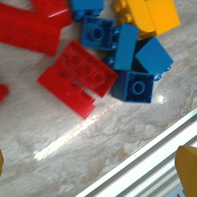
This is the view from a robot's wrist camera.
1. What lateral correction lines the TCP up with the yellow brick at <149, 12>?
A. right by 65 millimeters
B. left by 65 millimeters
A
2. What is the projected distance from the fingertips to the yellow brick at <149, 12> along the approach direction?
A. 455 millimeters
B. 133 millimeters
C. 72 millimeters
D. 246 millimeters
B
